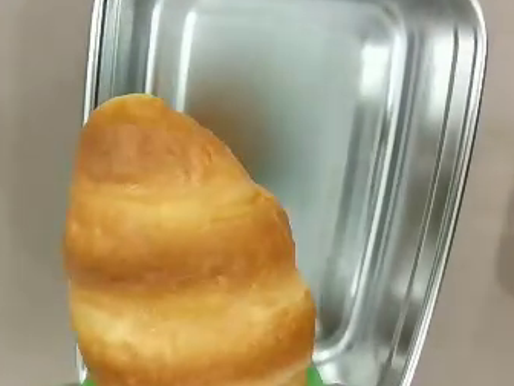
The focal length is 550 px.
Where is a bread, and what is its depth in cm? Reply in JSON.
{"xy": [191, 302], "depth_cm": 9.6}
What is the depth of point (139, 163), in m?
0.099
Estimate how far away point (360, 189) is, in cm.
23.1
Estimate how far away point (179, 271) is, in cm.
9.7
